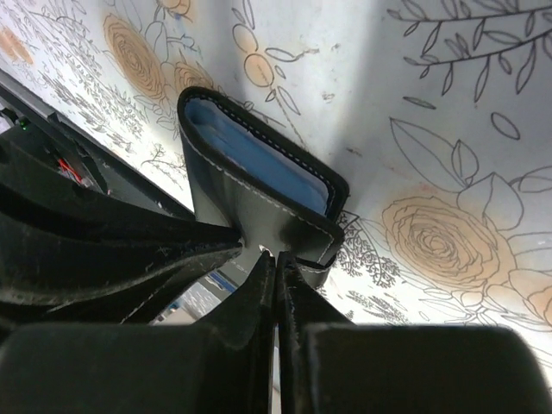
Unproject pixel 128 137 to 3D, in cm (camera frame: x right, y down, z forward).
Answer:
(-9.7, -4.6, 24.7)

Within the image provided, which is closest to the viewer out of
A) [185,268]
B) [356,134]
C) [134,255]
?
[356,134]

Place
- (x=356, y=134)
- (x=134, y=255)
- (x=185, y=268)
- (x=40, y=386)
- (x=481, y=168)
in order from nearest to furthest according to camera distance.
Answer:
1. (x=40, y=386)
2. (x=481, y=168)
3. (x=356, y=134)
4. (x=134, y=255)
5. (x=185, y=268)

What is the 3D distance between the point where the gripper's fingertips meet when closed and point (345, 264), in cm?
3.3

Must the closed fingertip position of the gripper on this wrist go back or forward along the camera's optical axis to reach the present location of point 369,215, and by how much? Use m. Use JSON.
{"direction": "back", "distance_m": 0.022}

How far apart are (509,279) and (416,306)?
0.157 ft

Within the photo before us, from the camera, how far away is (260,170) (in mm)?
135

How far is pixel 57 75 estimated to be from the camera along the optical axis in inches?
10.19

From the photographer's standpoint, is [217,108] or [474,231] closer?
[474,231]

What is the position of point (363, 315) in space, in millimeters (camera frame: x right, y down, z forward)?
(44, 54, 185)

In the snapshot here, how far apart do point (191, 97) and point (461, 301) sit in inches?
4.73

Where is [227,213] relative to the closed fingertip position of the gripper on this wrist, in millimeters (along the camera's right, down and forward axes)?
(-22, -17, 14)

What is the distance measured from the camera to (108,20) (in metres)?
0.16

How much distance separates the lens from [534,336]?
11.2cm

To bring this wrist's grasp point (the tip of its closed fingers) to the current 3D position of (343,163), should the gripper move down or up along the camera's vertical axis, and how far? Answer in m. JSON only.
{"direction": "up", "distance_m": 0.034}

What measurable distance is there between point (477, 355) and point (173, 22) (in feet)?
0.44

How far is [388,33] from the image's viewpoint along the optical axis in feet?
0.26

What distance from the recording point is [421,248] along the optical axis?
0.397 feet

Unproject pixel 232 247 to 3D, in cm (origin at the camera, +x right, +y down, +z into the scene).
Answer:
(-2.0, 1.9, 17.3)

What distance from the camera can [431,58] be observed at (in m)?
0.08

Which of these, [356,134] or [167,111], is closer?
[356,134]

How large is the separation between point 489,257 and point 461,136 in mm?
39

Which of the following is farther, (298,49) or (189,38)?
(189,38)

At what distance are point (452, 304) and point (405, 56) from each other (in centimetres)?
8.9

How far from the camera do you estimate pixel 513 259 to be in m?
0.10

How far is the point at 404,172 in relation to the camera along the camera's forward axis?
10.4 centimetres
